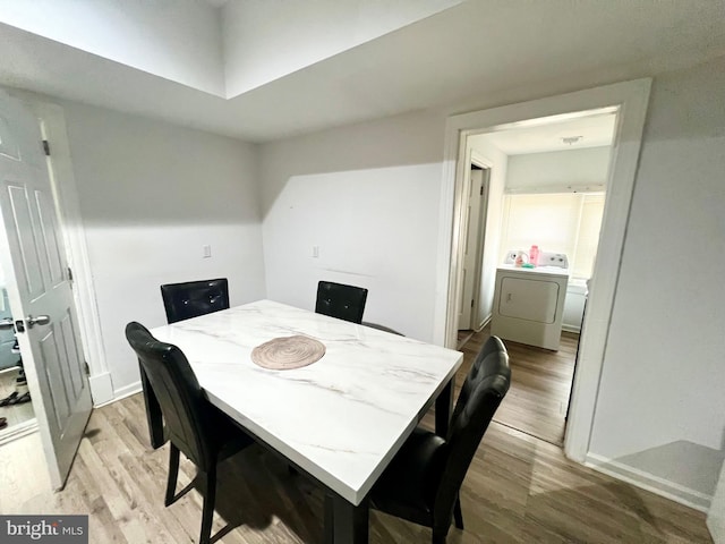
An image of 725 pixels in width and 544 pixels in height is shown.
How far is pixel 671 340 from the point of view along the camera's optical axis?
4.62ft

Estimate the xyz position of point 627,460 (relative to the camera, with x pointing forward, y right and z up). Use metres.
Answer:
(1.59, 1.45, -1.03)

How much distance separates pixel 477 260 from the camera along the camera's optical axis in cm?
343

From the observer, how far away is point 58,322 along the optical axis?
5.54 feet

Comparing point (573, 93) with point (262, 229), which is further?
point (262, 229)

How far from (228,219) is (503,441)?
9.64 feet

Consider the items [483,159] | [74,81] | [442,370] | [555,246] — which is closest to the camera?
[442,370]

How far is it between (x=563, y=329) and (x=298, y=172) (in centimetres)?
366

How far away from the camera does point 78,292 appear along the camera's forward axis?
6.61 feet

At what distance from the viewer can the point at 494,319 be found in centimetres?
341

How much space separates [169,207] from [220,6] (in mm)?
1473

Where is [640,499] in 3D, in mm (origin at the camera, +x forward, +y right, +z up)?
(1489, 1426, -1164)

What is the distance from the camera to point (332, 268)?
2.72 metres

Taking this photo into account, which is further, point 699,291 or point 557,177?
point 557,177

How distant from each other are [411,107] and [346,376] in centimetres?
178

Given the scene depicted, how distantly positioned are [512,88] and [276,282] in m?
2.67

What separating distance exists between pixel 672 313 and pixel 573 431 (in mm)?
838

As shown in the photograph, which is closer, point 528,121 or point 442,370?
point 442,370

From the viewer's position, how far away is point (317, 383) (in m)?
1.17

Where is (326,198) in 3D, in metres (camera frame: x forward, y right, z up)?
(2.63, -0.32, 0.66)

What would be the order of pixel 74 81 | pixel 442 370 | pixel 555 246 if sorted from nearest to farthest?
pixel 442 370 → pixel 74 81 → pixel 555 246

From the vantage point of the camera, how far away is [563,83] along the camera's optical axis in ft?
4.97

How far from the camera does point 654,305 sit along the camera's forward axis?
1425 millimetres
